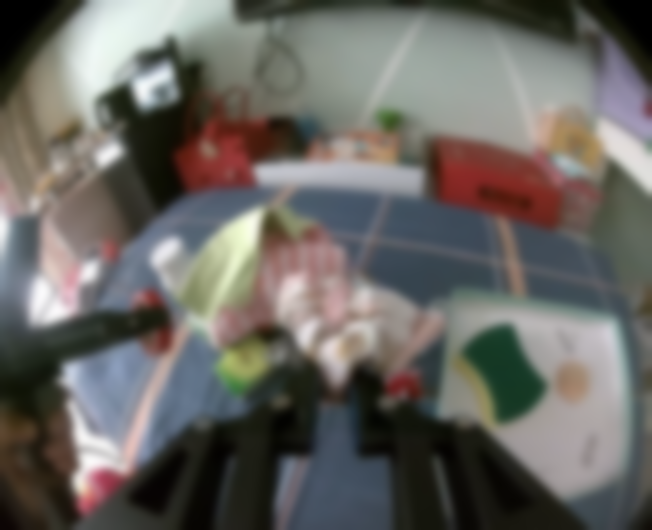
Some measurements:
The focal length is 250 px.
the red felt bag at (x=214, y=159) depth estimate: 0.577 m
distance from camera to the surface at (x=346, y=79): 0.558 m
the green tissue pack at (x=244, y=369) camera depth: 0.236 m
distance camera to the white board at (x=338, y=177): 0.505 m
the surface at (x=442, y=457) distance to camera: 0.061 m
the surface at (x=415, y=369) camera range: 0.221 m
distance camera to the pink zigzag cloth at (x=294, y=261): 0.222 m
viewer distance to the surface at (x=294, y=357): 0.213 m
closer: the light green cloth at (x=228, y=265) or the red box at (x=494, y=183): the light green cloth
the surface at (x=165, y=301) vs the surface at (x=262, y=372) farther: the surface at (x=165, y=301)
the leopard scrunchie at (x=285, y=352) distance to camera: 0.216 m
